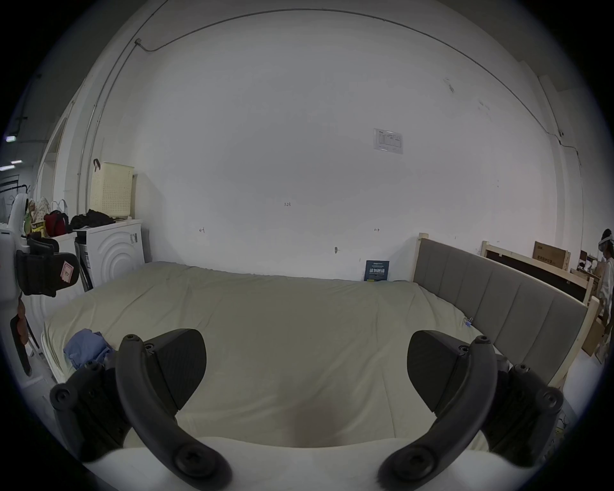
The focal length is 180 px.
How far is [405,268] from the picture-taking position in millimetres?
1222

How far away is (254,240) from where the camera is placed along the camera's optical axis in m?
1.21

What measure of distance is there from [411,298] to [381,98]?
138.7 cm

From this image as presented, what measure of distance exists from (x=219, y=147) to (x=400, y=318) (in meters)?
1.51

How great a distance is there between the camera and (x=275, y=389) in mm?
359

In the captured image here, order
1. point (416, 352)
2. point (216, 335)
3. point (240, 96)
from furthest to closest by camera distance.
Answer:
point (240, 96) > point (216, 335) > point (416, 352)

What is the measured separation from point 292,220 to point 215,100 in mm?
1171

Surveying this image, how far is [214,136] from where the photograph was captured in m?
1.07

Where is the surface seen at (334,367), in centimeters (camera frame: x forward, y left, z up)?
(44.6, -8.0, -35.4)

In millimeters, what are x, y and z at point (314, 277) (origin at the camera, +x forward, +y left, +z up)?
(1245, -48, -224)

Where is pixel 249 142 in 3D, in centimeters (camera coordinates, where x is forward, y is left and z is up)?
(108.1, 40.0, 71.2)

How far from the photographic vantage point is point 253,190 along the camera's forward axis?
1145mm

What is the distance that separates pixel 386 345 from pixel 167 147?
1944mm

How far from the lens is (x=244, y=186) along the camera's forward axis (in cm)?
114.0

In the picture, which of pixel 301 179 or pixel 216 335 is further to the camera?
pixel 301 179

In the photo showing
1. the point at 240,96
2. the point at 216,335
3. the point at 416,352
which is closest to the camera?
the point at 416,352

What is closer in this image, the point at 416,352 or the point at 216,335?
the point at 416,352

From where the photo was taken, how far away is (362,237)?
119.4cm

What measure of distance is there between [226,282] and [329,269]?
679mm

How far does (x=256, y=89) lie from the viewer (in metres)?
0.99

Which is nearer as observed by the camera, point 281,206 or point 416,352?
point 416,352

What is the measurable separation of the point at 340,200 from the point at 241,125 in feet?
2.90

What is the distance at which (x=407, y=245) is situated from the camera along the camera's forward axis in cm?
119.1
